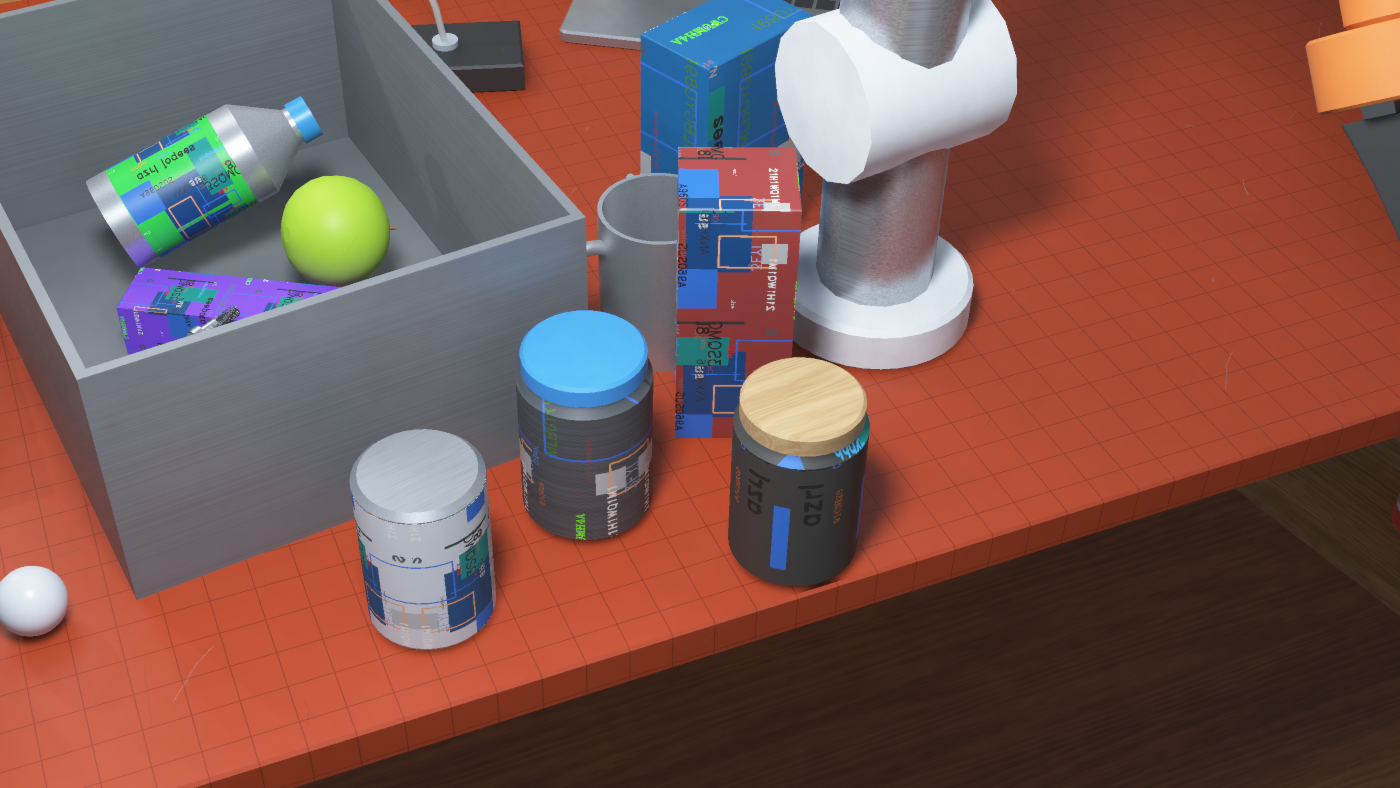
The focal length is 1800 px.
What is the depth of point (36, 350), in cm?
109.3
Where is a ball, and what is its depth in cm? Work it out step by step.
Location: (32, 601)
Edge pixels: (34, 566), (34, 635)
Size in the image = 635 − 566 = 69 px
Real size ≈ 3.9 cm
Depth = focal length × real size ÷ size in the image = 1800 × 3.9 ÷ 69 = 101.7 cm
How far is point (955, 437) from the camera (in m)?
1.173
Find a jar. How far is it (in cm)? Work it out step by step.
Location: (585, 424)
Edge pixels: (584, 310), (584, 539)
Size in the image = 539 − 310 = 229 px
Real size ≈ 13.8 cm
Depth = focal length × real size ÷ size in the image = 1800 × 13.8 ÷ 229 = 108.5 cm
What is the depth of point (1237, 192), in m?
1.391
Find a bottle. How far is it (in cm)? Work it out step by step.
Location: (200, 176)
Edge pixels: (110, 226), (311, 115)
Size in the image = √((311 − 110)² + (226 − 115)²) = 230 px
Real size ≈ 15.2 cm
Depth = focal length × real size ÷ size in the image = 1800 × 15.2 ÷ 230 = 119.0 cm
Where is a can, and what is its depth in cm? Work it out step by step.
Location: (424, 538)
Edge pixels: (410, 430), (443, 647)
Size in the image = √((443 − 410)² + (647 − 430)²) = 219 px
Real size ≈ 12.6 cm
Depth = focal length × real size ÷ size in the image = 1800 × 12.6 ÷ 219 = 103.6 cm
